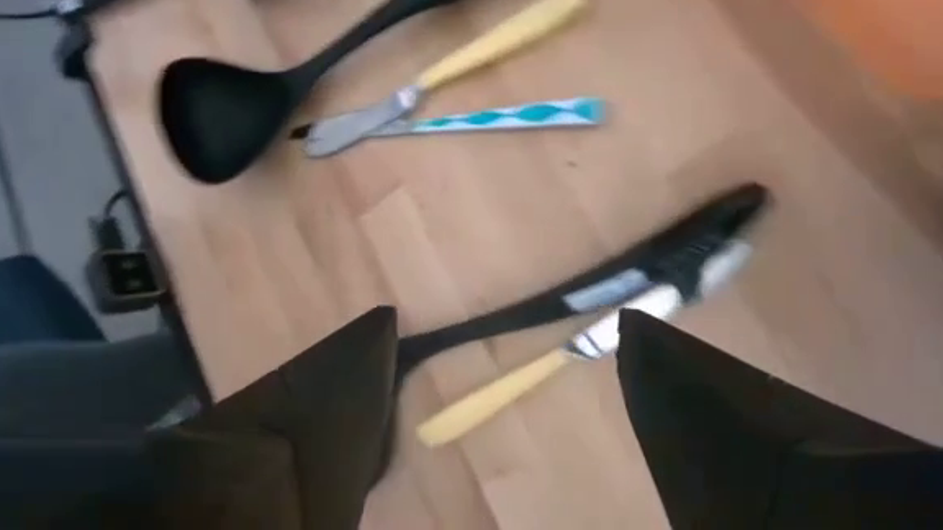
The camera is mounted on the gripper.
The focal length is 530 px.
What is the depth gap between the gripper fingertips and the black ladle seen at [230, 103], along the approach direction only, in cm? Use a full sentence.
The gripper's remaining advance to be level with the black ladle seen at [230, 103] is 29.2 cm.
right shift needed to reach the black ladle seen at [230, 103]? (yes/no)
No
